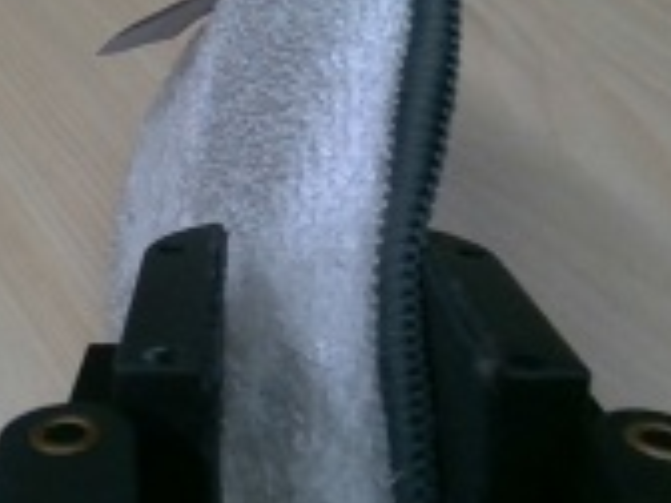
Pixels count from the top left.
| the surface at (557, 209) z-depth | 189 mm |
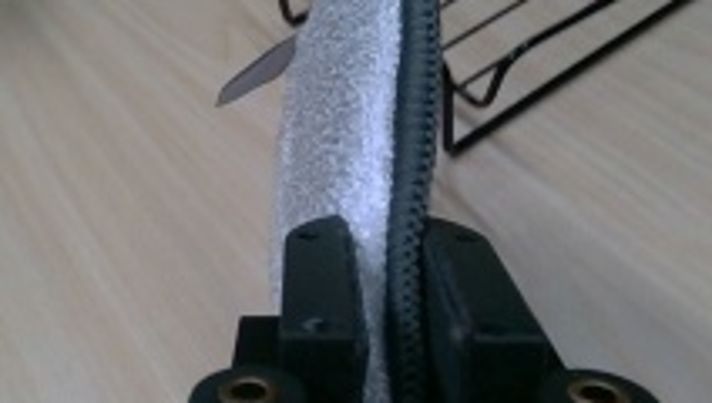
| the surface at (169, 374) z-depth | 225 mm |
